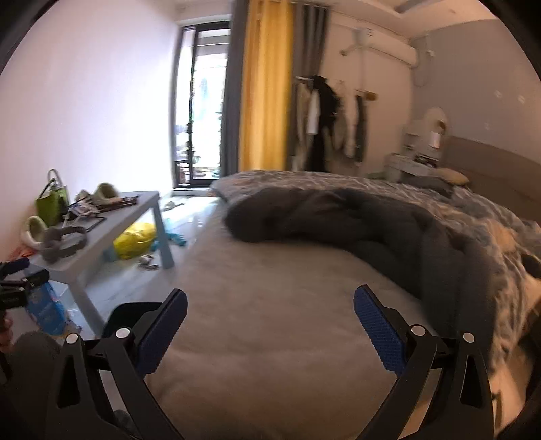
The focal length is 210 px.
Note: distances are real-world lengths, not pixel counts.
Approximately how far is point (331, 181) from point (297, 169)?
845mm

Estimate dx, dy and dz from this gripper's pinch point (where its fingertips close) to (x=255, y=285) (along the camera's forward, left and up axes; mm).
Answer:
(275, 31, -76)

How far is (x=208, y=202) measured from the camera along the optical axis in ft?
7.038

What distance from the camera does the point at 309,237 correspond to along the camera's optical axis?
0.619m

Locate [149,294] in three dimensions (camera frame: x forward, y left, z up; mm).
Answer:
(899, 621, -338)

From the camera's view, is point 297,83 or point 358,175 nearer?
point 297,83

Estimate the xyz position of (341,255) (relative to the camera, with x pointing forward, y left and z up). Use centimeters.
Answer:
(54.9, -19.7, -7.3)

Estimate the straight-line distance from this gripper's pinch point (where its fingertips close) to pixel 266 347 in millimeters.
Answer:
198

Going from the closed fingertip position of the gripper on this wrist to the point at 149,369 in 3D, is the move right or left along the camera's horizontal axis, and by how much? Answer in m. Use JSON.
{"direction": "left", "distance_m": 0.049}

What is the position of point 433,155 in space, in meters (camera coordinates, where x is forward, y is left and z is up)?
(1.667, -1.812, 0.808)

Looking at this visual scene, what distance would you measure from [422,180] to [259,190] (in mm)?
1471

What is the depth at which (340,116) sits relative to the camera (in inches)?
69.63

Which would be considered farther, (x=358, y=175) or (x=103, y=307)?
(x=358, y=175)

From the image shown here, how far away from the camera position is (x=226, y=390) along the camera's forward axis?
0.202m

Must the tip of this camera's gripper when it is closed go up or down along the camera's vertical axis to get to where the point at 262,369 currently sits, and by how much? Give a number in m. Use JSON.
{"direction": "down", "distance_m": 0.154}

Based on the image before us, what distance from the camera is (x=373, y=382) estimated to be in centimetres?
20.5

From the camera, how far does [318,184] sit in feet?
3.546

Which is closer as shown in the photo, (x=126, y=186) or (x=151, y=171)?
(x=126, y=186)

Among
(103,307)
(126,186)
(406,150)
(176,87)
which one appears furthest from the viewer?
(406,150)

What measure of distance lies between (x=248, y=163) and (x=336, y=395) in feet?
6.869

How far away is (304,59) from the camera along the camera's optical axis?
5.328 ft

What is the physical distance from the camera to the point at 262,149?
1963mm

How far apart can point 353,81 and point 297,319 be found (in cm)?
252.5

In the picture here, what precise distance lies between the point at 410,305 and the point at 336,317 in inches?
7.29

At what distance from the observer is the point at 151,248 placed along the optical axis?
1.260 meters

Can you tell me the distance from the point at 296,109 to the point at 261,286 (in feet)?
5.834

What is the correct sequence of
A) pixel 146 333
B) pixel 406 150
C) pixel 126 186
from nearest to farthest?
pixel 146 333, pixel 126 186, pixel 406 150
